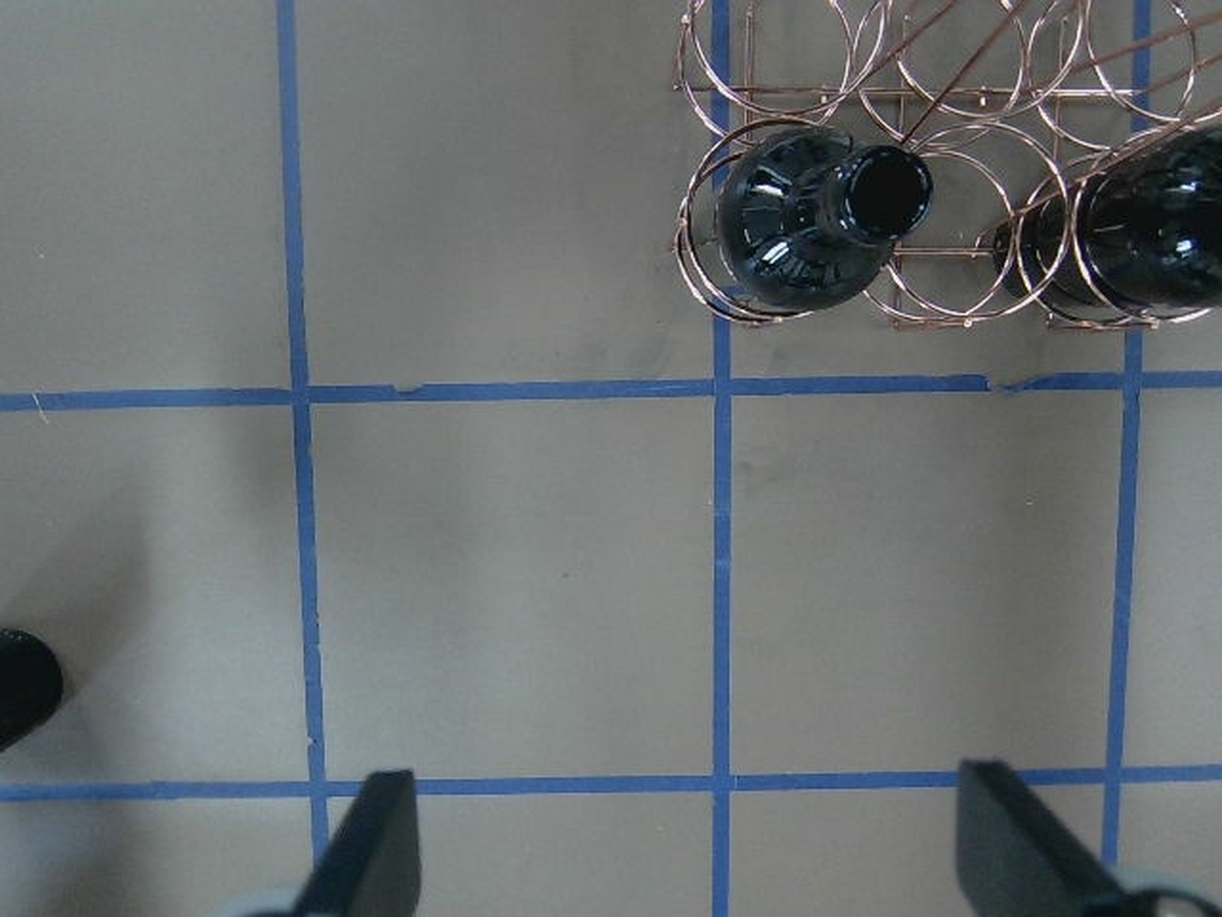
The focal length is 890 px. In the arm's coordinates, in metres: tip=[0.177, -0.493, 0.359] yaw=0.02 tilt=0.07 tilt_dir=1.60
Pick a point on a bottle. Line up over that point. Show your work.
Bottle: at (799, 172)
Spot straight below the gripper: (638, 533)
Offset right in the image ≈ 0.059 m
Offset up in the image ≈ 0.156 m
Image right, in the arm's axes = (cos(yaw), sin(yaw)) = (cos(0.02), sin(0.02)) = (1.000, 0.020)
Image up, in the arm's axes = (-sin(yaw), cos(yaw)) = (-0.020, 1.000)
Move = offset right × image right + offset up × image up = 0.059 × (1.000, 0.020) + 0.156 × (-0.020, 1.000) = (0.056, 0.157) m
Target = tip + move = (0.177, -0.493) + (0.056, 0.157) = (0.233, -0.336) m
Distance to move = √(0.056² + 0.157²) = 0.167 m
Lined up to begin with (within 0.02 m)? 0.167 ≥ 0.02, so no
